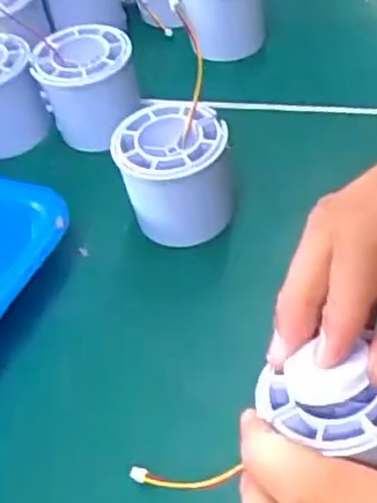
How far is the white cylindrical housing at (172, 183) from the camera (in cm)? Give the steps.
Endpoints: (172, 102), (172, 248)
Actual size ≈ 7.3 cm
Size in pixels = 248 - 102 = 146 px
Focal length ≈ 730 px
Depth = focal length * actual size / size in pixels = 730 * 7.3 / 146 = 36.5 cm
